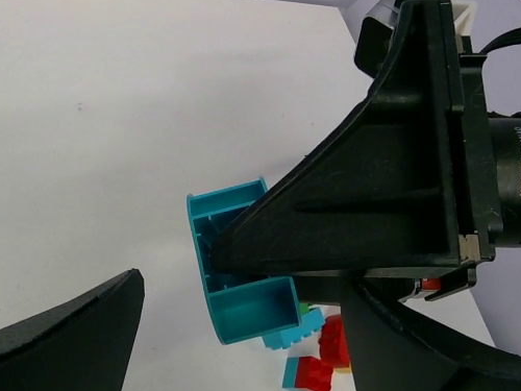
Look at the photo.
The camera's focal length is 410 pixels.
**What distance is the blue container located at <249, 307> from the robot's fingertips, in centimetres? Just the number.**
1.6

